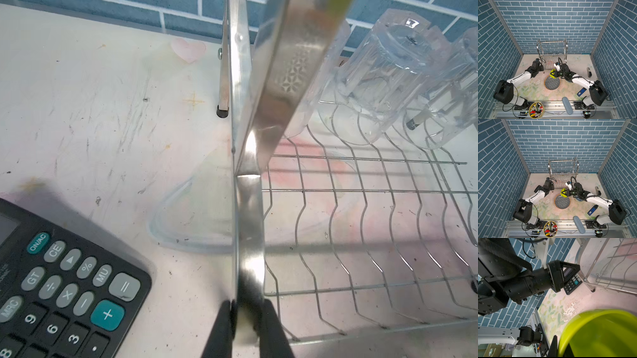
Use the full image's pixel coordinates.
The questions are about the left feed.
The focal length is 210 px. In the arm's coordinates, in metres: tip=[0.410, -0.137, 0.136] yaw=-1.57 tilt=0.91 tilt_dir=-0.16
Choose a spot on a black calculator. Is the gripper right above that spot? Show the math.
Black calculator: at (32, 291)
Going straight down, the gripper lands at: (243, 310)
Error right in the image ≈ -0.147 m
Error up in the image ≈ 0.007 m
Image right, in the arm's axes = (cos(yaw), sin(yaw)) = (cos(-1.57), sin(-1.57)) = (0.001, -1.000)
Image up, in the arm's axes = (-sin(yaw), cos(yaw)) = (1.000, 0.001)
Move = error right * image right + error up * image up = -0.147 * (0.001, -1.000) + 0.007 * (1.000, 0.001) = (0.007, 0.147) m
Target = tip + move = (0.410, -0.137) + (0.007, 0.147) = (0.417, 0.010) m
Distance to move = sqrt(0.007^2 + 0.147^2) = 0.147 m
Lined up (within 0.02 m)? 0.147 >= 0.02, so no
